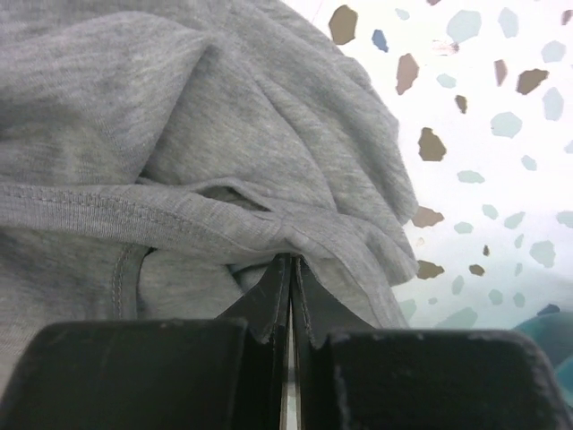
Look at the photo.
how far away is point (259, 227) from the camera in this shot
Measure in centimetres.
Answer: 12.9cm
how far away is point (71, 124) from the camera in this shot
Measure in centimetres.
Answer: 10.9cm
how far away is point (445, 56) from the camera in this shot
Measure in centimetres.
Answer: 18.6cm
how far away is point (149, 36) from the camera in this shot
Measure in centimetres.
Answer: 12.1cm
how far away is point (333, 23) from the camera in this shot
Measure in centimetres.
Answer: 17.5cm
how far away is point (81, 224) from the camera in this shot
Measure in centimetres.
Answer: 11.2cm
